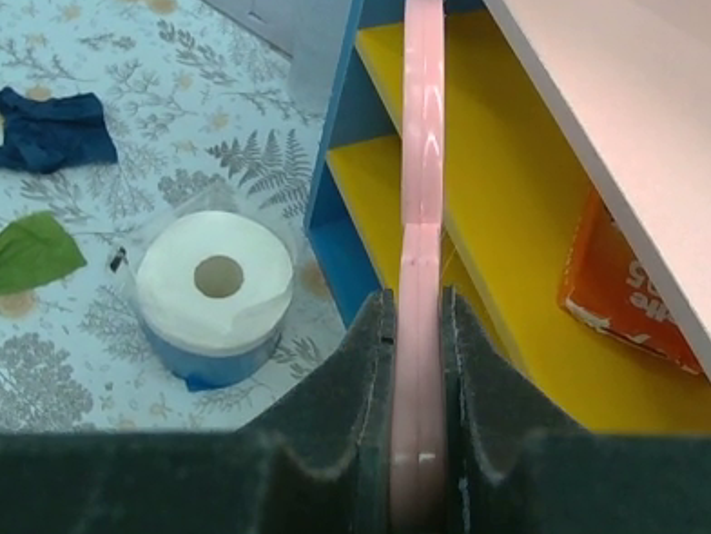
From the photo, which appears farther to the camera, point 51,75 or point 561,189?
point 51,75

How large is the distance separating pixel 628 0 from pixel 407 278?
22.2 cm

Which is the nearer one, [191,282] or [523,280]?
[523,280]

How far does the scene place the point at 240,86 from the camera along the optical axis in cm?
73.8

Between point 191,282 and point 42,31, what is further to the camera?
point 42,31

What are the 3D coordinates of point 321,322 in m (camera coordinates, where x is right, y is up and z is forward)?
(-0.028, -0.048, 0.645)

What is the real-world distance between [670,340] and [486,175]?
13.4 centimetres

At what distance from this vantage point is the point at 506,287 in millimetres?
373

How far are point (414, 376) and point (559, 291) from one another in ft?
0.916

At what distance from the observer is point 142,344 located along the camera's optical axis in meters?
0.612

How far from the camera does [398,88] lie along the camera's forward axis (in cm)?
41.9

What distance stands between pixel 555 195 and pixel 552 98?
0.140 meters

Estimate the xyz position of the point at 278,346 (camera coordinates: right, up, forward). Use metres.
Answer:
(-0.065, -0.067, 0.629)

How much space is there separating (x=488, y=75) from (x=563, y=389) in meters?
0.200

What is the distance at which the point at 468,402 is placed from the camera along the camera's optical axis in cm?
8.8

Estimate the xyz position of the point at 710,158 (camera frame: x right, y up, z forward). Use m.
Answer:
(0.138, 0.042, 0.262)

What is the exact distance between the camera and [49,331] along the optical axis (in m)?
0.604

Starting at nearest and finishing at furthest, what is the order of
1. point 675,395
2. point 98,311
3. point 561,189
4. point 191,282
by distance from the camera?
point 675,395, point 561,189, point 191,282, point 98,311

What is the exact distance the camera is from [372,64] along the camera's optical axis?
0.425 meters

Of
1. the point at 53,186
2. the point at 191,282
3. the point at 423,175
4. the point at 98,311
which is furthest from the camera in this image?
the point at 53,186

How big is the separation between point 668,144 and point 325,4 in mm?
423

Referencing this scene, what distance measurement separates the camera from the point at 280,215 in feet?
2.239

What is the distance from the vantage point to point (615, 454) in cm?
3.4
